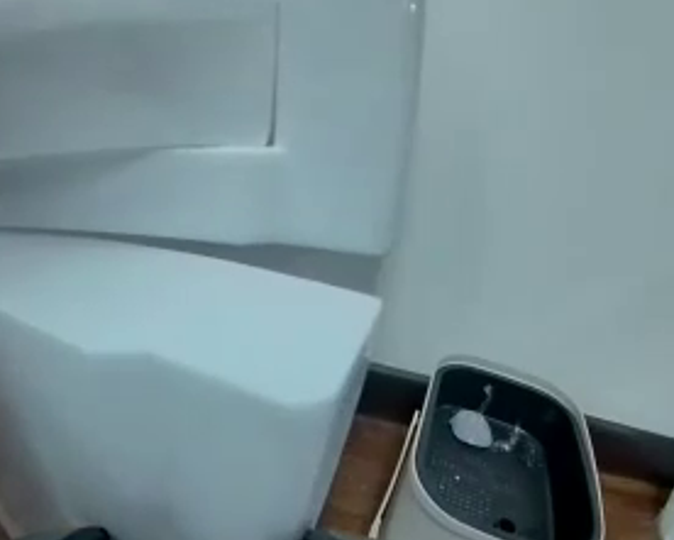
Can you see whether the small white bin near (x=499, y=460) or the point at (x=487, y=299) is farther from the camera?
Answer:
The point at (x=487, y=299)
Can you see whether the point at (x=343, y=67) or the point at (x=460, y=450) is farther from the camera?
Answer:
The point at (x=460, y=450)
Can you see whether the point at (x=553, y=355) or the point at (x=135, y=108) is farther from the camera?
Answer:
The point at (x=553, y=355)
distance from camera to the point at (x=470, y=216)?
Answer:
About 39.2cm
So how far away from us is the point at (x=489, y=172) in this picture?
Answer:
About 37.7cm
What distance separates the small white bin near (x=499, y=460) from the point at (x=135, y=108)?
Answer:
About 42.2cm
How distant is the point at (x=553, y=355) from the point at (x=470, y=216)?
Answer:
About 19.7cm
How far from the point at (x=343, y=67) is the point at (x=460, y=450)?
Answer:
About 37.7cm
